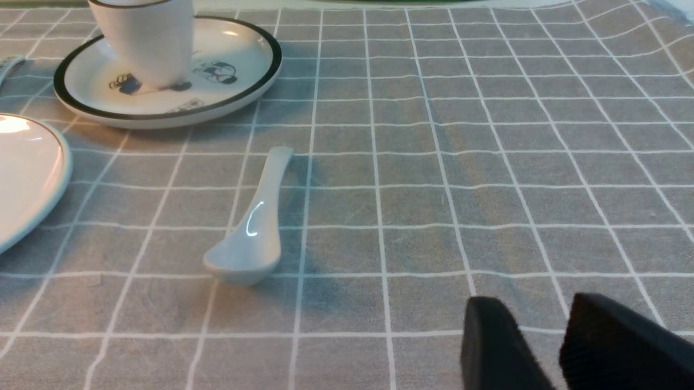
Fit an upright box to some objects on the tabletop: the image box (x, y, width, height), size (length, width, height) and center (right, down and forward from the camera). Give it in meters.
- white ceramic spoon: [203, 147, 90, 138]; [0.125, 0.036, 0.023]; [-0.048, 0.010, 0.309] m

